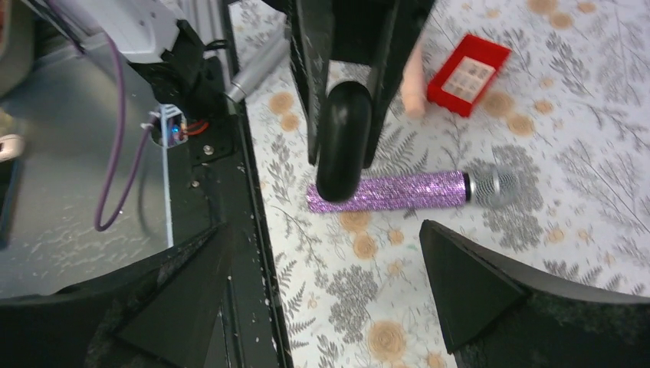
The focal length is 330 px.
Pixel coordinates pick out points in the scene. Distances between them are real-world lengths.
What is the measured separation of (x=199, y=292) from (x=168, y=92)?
39.9 centimetres

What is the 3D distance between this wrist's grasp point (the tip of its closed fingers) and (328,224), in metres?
0.275

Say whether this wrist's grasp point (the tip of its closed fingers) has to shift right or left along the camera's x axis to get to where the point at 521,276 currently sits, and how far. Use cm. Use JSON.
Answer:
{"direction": "right", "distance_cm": 4.9}

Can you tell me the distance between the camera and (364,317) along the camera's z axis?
1.230 ft

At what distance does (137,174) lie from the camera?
1.700 feet

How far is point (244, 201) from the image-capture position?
0.460m

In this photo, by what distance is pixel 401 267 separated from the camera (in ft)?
1.266

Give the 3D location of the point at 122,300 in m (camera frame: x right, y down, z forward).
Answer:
(-0.044, 0.024, 0.071)

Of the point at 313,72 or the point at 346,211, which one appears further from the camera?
the point at 346,211

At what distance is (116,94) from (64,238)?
26.3 centimetres

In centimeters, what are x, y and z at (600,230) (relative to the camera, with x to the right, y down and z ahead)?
(29.5, 4.6, 35.5)

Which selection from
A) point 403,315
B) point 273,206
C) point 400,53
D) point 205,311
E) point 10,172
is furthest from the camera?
point 10,172

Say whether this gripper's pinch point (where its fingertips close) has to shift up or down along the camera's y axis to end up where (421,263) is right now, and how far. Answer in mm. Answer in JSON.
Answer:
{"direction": "down", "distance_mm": 69}

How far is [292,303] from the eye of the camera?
0.398 metres

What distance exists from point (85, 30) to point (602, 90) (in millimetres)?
893

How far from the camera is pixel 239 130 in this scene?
1.667 feet

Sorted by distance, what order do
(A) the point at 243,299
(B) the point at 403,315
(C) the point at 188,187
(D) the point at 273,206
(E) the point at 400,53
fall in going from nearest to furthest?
(E) the point at 400,53 → (B) the point at 403,315 → (A) the point at 243,299 → (D) the point at 273,206 → (C) the point at 188,187

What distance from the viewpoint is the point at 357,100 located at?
0.528ft

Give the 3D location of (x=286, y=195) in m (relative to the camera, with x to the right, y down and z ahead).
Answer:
(-0.057, 0.010, 0.451)

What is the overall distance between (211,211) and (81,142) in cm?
30.6

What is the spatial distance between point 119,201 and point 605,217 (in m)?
0.643

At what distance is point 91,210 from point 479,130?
0.579 metres

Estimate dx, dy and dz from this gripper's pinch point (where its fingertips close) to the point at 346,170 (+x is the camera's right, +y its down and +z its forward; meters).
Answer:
(0.010, -0.027, 0.020)

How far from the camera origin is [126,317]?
0.235 ft

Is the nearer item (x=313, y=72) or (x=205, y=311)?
(x=205, y=311)

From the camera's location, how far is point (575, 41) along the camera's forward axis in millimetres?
440

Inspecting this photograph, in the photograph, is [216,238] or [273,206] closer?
[216,238]
